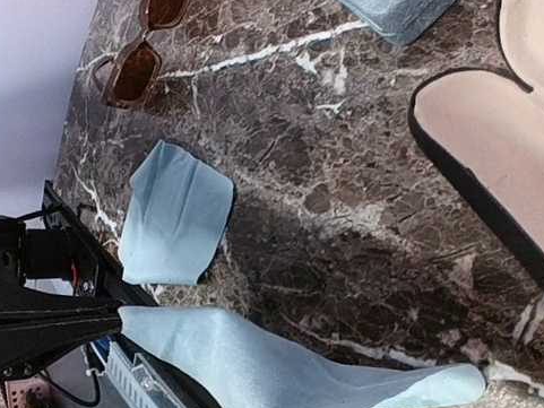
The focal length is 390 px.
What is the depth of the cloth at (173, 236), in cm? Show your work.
True span ≈ 10.1 cm
Endpoints: (166, 283), (187, 153)
Span in the image = √((187 − 166)² + (283 − 153)²) = 132 px
Depth = focal length × true span ÷ span in the image = 390 × 10.1 ÷ 132 = 29.8 cm
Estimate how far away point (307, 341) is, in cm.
20.8
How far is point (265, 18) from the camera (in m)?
0.228
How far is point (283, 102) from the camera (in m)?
0.218
